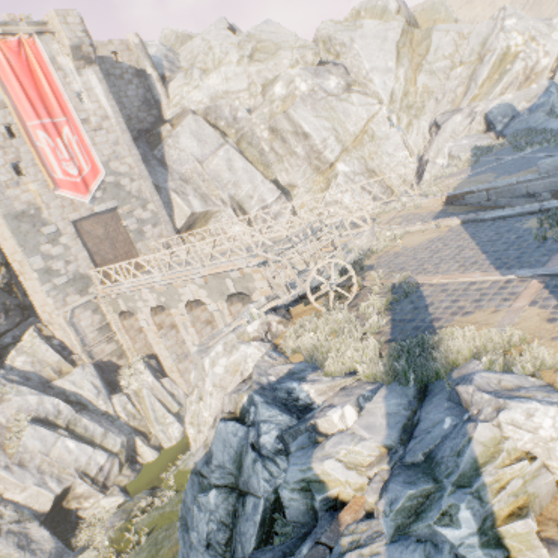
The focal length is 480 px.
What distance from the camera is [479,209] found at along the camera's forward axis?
53.3ft

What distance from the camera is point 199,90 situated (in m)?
37.3

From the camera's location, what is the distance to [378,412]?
5874 millimetres

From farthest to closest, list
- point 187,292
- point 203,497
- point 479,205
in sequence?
point 187,292 → point 479,205 → point 203,497

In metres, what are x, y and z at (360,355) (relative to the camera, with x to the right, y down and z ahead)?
(1.38, 1.27, 7.80)

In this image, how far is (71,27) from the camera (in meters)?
29.2

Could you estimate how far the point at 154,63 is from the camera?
121ft

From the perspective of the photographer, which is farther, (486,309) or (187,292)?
(187,292)

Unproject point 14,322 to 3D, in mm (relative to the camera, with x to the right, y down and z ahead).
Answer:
(-13321, 2295, 26772)

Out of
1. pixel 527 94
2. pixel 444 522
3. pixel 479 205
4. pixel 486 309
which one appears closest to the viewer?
pixel 444 522

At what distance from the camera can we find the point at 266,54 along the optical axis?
39.3 m

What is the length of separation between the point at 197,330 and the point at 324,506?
67.1ft

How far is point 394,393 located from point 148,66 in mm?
36071

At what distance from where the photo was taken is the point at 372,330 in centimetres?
873

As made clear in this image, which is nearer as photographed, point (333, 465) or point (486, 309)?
point (333, 465)

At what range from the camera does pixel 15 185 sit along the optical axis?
26423 millimetres

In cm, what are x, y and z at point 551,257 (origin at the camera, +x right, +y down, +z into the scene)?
(534, -41, 878)

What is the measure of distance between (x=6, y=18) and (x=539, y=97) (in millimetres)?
29260

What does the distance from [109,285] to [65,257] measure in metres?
2.79

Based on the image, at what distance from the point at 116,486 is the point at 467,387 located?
75.4 ft

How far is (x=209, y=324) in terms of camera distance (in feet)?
84.3

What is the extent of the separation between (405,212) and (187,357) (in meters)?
15.7

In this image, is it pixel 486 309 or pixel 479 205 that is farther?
pixel 479 205
